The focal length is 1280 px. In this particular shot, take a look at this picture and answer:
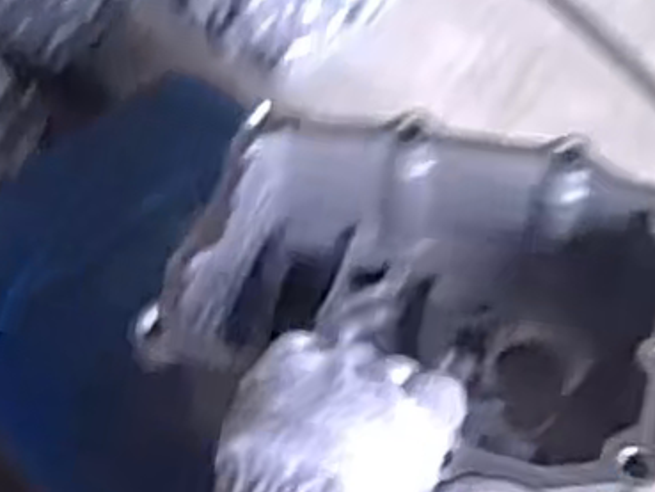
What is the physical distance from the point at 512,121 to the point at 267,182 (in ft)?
1.589

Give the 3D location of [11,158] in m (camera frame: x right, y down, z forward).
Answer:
(-0.261, -0.072, 1.048)

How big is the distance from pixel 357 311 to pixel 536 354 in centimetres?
9.4

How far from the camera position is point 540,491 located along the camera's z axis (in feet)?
1.718

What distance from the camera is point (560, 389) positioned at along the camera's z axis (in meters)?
0.643

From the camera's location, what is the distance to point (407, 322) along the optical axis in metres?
0.689

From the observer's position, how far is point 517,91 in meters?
1.092

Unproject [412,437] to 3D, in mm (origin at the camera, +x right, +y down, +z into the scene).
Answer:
(34, 76, 507)

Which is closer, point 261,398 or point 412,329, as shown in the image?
point 261,398

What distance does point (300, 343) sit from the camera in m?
0.544

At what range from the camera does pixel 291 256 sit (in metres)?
0.713

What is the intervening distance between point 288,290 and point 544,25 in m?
0.481

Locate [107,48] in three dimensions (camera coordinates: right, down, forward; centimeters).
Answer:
(-20.3, -18.1, 116.8)

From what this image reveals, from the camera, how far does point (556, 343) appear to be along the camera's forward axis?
0.651 metres

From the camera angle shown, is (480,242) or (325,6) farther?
(325,6)

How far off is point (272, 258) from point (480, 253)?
0.373 feet

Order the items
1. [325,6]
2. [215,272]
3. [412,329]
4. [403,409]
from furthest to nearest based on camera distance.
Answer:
[325,6]
[412,329]
[215,272]
[403,409]

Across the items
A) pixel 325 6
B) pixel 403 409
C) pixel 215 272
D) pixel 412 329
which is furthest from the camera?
pixel 325 6

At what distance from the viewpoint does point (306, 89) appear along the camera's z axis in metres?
1.106

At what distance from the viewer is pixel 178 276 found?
0.595 metres

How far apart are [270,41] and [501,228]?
46.2cm

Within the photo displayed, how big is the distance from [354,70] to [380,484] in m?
0.652

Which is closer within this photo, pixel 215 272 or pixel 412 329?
pixel 215 272
